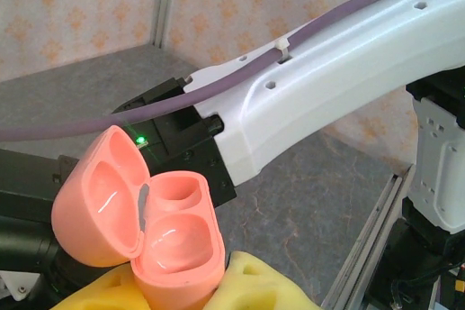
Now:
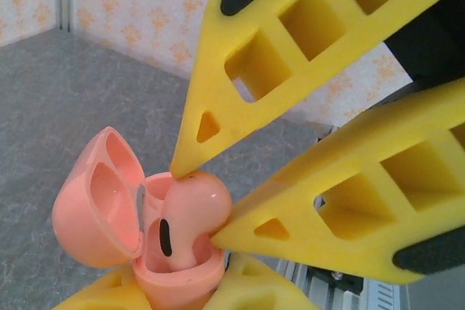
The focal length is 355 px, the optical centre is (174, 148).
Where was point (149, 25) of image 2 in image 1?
[234, 48]
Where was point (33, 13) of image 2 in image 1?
[132, 29]
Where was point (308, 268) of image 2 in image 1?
[365, 295]
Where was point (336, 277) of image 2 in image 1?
[395, 308]
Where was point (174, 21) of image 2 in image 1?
[258, 45]
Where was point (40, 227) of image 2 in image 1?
hidden
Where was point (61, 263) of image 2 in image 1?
hidden
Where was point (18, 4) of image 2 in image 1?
[121, 20]
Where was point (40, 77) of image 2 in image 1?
[132, 84]
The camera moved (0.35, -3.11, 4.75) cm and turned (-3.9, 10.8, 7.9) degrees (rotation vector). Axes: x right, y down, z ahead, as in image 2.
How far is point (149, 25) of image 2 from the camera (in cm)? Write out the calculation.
In image 1: (234, 48)
Lens distortion: small
With the camera's turn undone = (234, 48) rotated by (3.9, -10.8, -7.9) degrees = (151, 20)
Shift in y = 20 - 25 = -5 px, too small to triangulate
Estimated depth ≈ 85.7 cm
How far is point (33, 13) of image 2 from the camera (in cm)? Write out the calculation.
In image 1: (132, 29)
Lens distortion: small
With the camera's turn undone = (132, 29) rotated by (3.9, -10.8, -7.9) degrees = (41, 7)
Shift in x = 41 - 33 = 8 px, too small to triangulate
Estimated depth ≈ 85.8 cm
